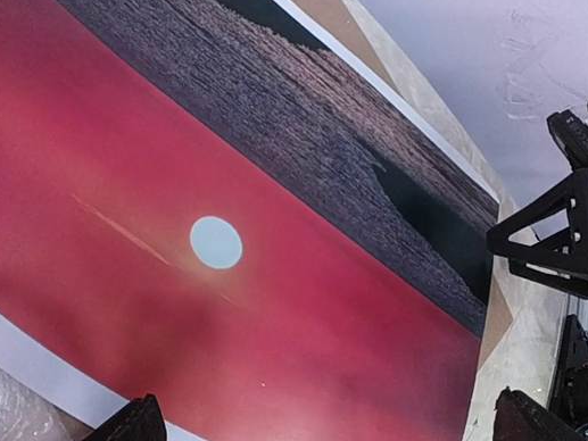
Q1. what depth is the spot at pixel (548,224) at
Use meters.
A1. 0.425 m.

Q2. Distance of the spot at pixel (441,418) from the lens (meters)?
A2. 0.218 m.

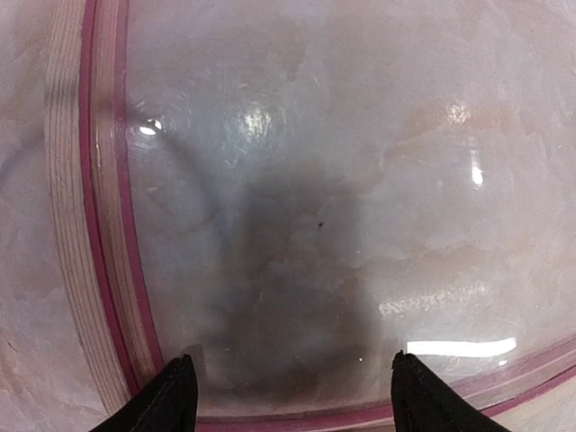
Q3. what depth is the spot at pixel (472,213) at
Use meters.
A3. 0.102 m.

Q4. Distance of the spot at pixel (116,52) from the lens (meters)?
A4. 0.087 m.

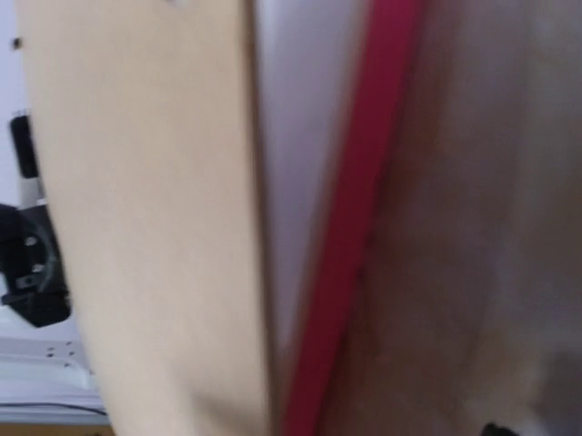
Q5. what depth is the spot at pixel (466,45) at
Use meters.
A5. 0.130 m.

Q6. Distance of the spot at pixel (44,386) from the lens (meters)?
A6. 0.795 m.

